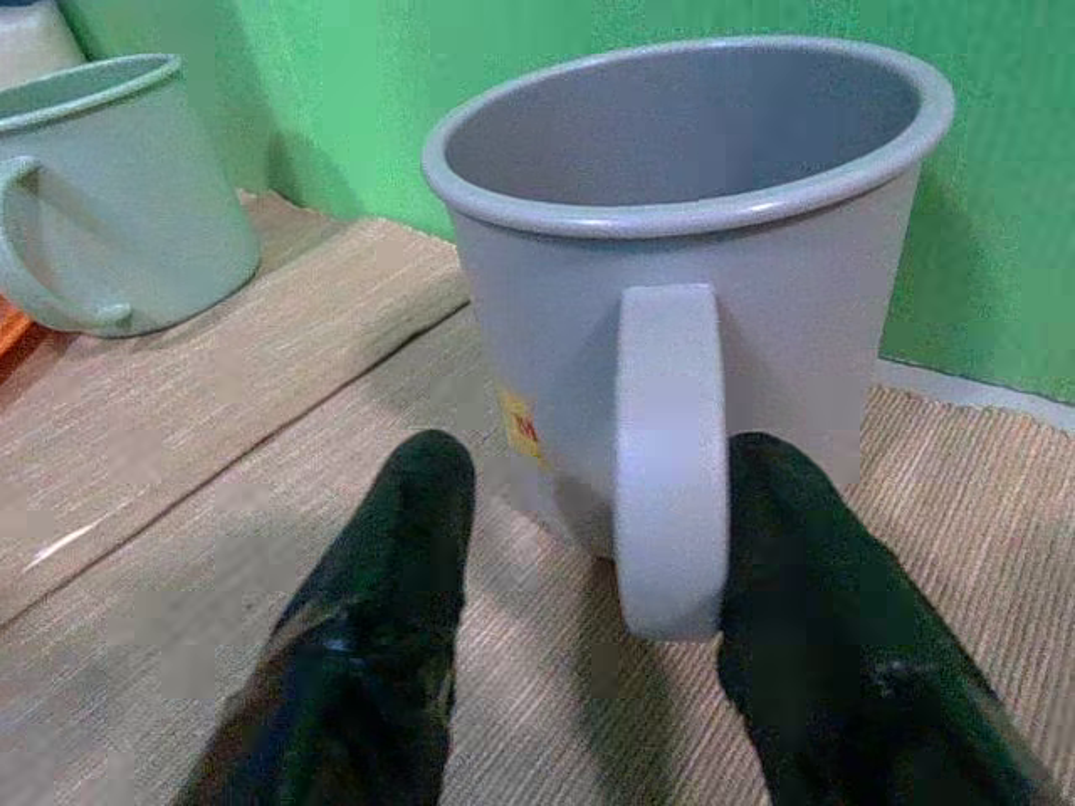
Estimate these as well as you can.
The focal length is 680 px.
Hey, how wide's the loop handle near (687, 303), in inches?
0.5 in
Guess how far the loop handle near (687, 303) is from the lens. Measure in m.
0.093 m
